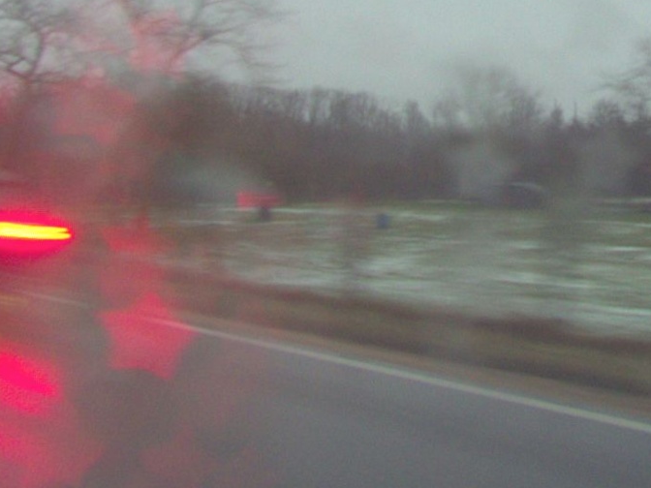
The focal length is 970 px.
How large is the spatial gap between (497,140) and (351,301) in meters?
41.7

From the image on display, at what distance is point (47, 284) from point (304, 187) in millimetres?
58920

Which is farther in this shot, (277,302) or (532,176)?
(532,176)

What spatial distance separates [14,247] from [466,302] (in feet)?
31.8

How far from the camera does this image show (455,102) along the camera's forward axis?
57196mm

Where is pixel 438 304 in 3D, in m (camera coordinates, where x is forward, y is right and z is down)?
(17.18, 1.99, 1.06)

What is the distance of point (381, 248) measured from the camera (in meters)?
30.6

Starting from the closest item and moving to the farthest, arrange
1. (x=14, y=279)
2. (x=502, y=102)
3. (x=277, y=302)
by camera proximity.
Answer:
(x=14, y=279) < (x=277, y=302) < (x=502, y=102)

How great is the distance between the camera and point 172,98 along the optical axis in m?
30.3

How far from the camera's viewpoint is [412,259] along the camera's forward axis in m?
26.0

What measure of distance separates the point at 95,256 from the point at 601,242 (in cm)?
2396

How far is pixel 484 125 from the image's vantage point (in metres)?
56.0

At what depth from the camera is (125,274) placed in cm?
914

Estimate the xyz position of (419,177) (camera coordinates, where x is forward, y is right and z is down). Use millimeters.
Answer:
(69475, 6711, -4566)

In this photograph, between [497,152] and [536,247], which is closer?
[536,247]

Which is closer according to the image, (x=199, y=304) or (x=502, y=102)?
(x=199, y=304)

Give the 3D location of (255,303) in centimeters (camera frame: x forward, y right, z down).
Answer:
(1629, -105, 90)

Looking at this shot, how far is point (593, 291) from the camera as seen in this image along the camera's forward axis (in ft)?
59.7

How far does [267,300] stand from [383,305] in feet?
6.93

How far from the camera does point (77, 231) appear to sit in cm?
898

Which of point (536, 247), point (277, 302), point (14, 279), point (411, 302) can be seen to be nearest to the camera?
point (14, 279)

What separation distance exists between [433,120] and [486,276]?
39174 millimetres

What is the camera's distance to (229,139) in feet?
96.9
